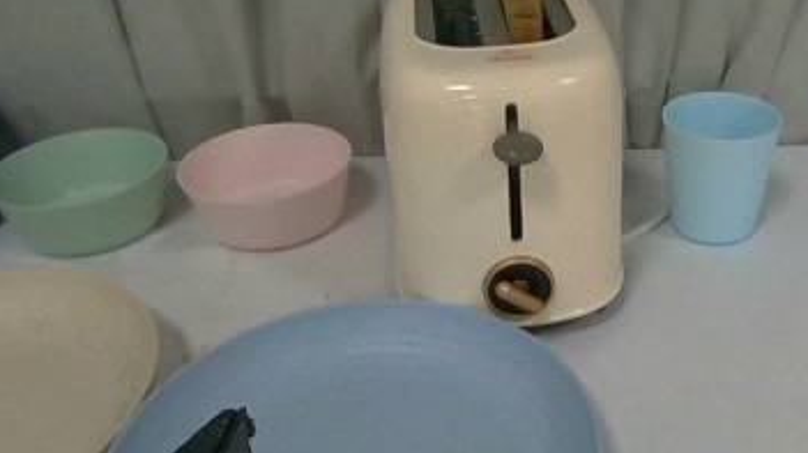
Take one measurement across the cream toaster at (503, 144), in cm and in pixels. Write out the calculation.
Actual size ≈ 12.7 cm
Edges: (385, 144), (622, 144)
Size in the image = 622 − 385 = 237 px
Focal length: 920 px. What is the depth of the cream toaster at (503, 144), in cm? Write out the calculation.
Depth = focal length × actual size ÷ size in the image = 920 × 12.7 ÷ 237 = 49.3 cm
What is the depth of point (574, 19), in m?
0.514
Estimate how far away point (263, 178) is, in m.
0.680
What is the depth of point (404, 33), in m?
0.508
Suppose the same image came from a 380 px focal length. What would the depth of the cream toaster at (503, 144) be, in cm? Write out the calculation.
Depth = focal length × actual size ÷ size in the image = 380 × 12.7 ÷ 237 = 20.4 cm
